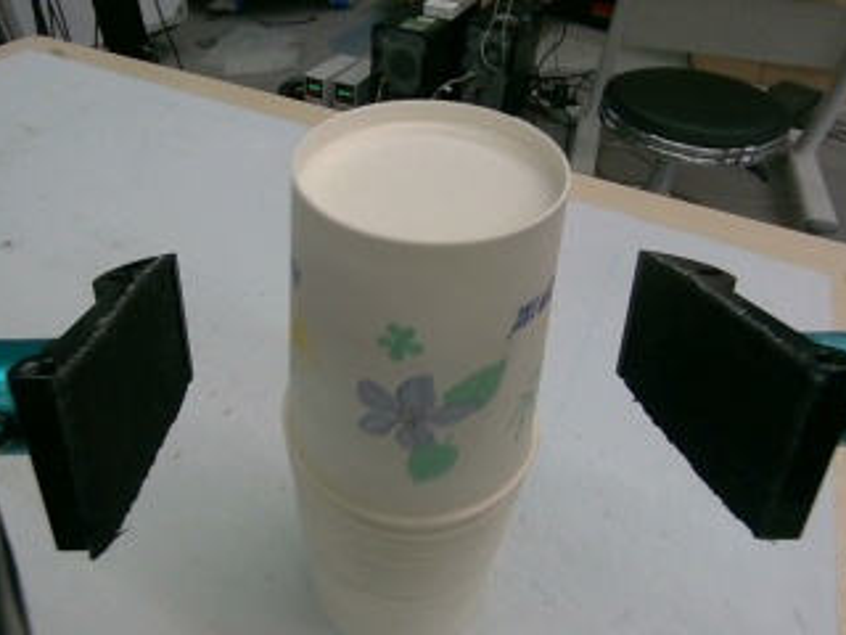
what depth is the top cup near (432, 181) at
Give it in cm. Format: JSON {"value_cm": 12.0}
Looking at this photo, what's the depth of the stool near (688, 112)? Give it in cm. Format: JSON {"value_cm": 99.0}
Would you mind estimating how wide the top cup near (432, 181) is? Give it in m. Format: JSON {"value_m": 0.057}
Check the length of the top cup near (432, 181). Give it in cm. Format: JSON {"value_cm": 10.5}
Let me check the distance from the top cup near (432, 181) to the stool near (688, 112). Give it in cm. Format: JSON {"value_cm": 108.3}
